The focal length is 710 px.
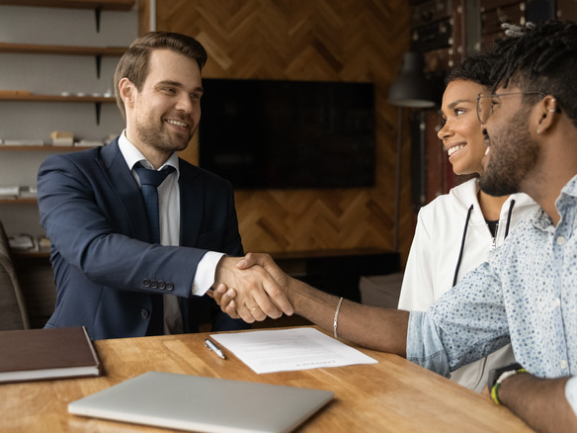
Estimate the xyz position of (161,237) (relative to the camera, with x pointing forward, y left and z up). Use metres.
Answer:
(2.14, 0.38, -0.06)

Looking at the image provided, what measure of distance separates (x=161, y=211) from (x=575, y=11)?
2973 mm

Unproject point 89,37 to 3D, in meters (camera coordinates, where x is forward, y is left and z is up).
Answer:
(5.36, 1.48, 1.33)

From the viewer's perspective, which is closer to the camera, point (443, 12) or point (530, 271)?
point (530, 271)

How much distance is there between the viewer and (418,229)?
2047 mm

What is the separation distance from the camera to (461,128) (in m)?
2.00

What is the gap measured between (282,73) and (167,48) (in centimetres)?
348

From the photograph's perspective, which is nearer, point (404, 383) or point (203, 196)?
point (404, 383)

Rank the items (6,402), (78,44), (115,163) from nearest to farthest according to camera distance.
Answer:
(6,402)
(115,163)
(78,44)

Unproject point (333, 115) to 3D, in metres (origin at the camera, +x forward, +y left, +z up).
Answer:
(5.76, -0.36, 0.82)

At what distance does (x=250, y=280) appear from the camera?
5.73 ft

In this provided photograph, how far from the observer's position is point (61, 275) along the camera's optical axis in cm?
208

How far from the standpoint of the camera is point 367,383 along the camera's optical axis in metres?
1.21

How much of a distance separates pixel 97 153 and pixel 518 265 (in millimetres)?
1329

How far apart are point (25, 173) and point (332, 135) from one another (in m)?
2.37

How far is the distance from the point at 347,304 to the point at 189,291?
41 centimetres

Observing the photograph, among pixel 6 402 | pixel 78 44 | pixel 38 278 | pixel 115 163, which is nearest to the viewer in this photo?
pixel 6 402

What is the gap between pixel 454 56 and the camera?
5.23 metres

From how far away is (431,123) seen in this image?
560 cm

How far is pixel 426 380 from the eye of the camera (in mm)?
1226

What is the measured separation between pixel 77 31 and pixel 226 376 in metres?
4.63

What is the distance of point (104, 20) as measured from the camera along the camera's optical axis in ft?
17.6

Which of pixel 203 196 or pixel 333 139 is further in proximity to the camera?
pixel 333 139
